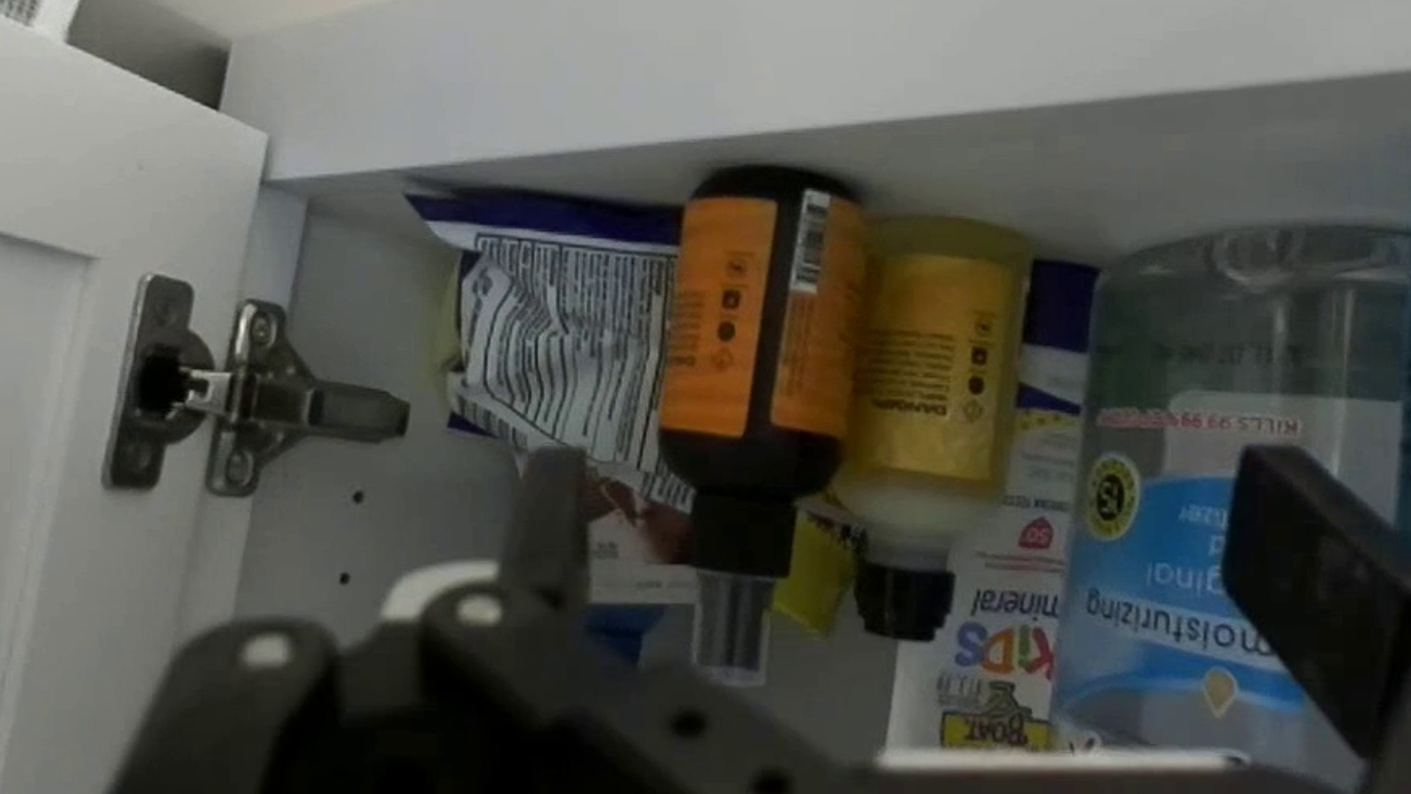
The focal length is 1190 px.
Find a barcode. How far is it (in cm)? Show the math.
Position in the image: (810, 239)
Edge pixels: (804, 292), (816, 192)
Apparent size = sqrt((816 - 804)^2 + (292 - 192)^2) = 101 px
Physical size: about 2.4 cm
Depth = focal length * physical size / apparent size = 1190 * 2.4 / 101 = 28.3 cm
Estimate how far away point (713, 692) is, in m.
0.10
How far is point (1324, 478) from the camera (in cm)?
14.4
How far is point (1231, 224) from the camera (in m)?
0.29
